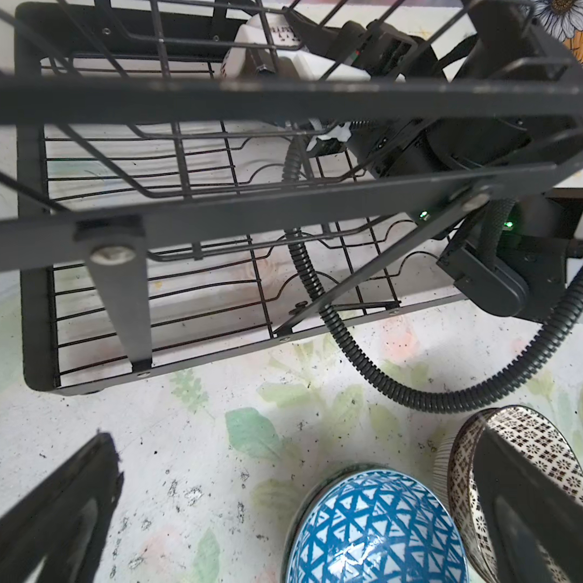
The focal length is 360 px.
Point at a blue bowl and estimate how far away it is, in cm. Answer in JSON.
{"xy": [377, 530], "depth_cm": 24.2}
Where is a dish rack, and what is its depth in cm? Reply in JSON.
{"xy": [161, 209], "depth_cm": 7.0}
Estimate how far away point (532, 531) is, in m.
0.076
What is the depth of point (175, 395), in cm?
28.1
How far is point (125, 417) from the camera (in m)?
0.266
